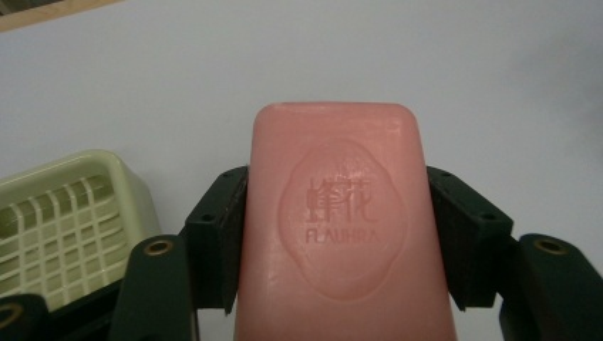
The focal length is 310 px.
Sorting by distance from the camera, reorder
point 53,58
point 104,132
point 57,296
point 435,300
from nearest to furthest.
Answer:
point 435,300 → point 57,296 → point 104,132 → point 53,58

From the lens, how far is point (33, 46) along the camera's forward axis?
0.26 metres

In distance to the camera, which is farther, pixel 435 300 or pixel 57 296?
pixel 57 296

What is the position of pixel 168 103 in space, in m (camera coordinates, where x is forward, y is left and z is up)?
(0.230, 0.098, 0.050)

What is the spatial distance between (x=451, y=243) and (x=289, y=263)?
0.125 feet

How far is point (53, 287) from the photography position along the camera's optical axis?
0.479ft

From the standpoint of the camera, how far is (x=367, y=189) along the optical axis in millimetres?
72

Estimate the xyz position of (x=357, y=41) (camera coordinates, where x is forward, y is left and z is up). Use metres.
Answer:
(0.270, -0.051, 0.113)

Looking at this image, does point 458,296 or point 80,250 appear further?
point 80,250

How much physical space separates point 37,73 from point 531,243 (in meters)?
0.33

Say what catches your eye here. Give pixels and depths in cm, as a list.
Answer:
- dish (67, 219): 16.4 cm

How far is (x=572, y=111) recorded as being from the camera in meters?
0.23

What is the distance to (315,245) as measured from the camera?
6.7cm

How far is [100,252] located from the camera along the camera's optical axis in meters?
0.15

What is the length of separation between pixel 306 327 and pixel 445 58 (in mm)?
263

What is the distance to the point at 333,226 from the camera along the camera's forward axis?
0.226 ft

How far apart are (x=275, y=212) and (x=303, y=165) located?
1.3 centimetres

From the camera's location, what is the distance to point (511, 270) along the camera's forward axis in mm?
63
